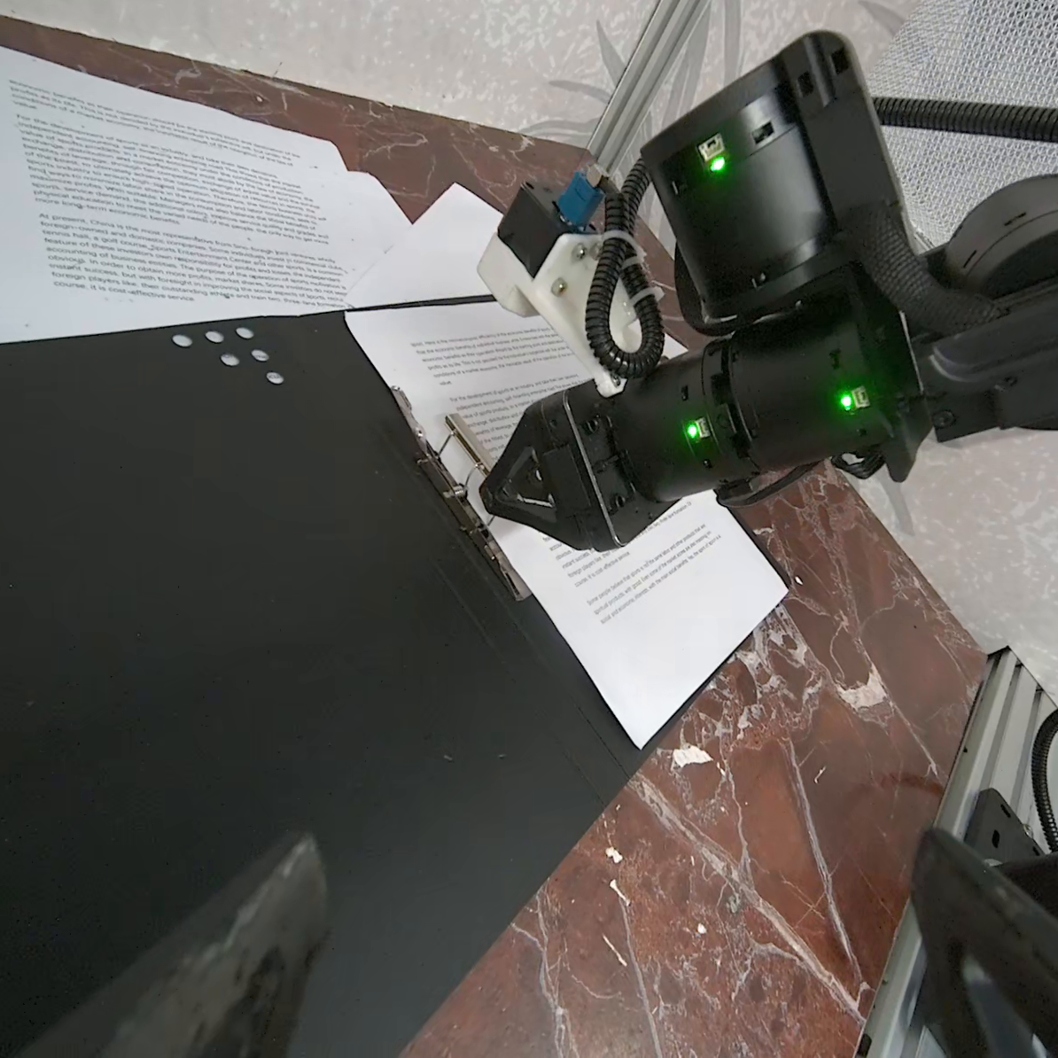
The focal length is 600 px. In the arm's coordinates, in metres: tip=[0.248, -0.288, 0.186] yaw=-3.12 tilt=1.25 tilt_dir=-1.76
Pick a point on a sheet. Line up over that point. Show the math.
Sheet: at (131, 206)
Spot straight below the gripper: (348, 992)
Gap right in the image ≈ -0.204 m
Gap up in the image ≈ 0.315 m
Image right, in the arm's axes = (cos(yaw), sin(yaw)) = (cos(-3.12), sin(-3.12)) = (-1.000, -0.022)
Image up, in the arm's axes = (-sin(yaw), cos(yaw)) = (0.022, -1.000)
Move = gap right × image right + gap up × image up = -0.204 × (-1.000, -0.022) + 0.315 × (0.022, -1.000) = (0.211, -0.311) m
Target = tip + move = (0.248, -0.288) + (0.211, -0.311) = (0.459, -0.599) m
Distance to move = √(0.211² + (-0.311)²) = 0.376 m
Lined up before the move (within 0.02 m)? 0.376 ≥ 0.02, so no
